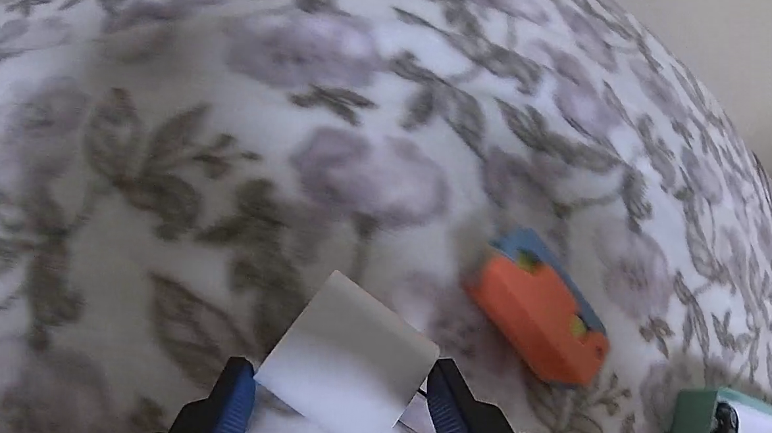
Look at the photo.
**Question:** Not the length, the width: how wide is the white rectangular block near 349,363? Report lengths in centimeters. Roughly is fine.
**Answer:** 4 centimeters

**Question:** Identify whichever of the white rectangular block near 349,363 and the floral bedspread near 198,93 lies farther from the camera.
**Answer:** the floral bedspread

